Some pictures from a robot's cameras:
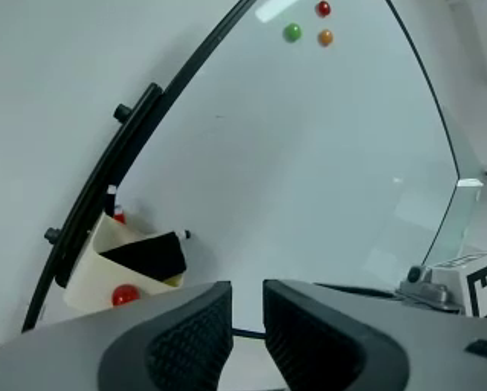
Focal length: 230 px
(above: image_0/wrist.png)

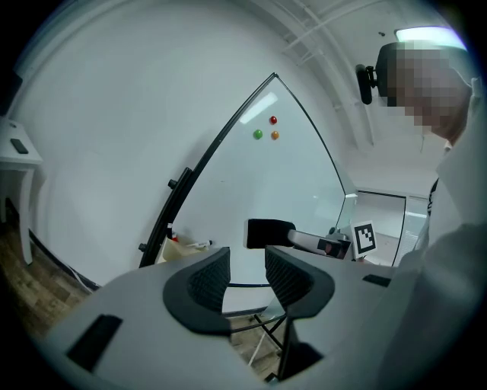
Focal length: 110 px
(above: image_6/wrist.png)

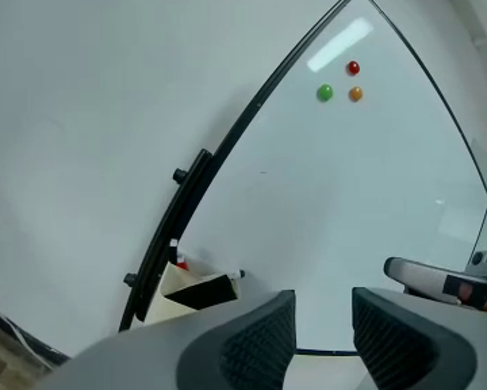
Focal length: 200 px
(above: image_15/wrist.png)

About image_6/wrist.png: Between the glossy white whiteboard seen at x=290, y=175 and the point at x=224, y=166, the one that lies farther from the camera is the glossy white whiteboard seen at x=290, y=175.
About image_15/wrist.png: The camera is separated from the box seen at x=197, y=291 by 11.2 inches.
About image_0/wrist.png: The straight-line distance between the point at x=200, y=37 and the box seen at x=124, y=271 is 12.6 inches.
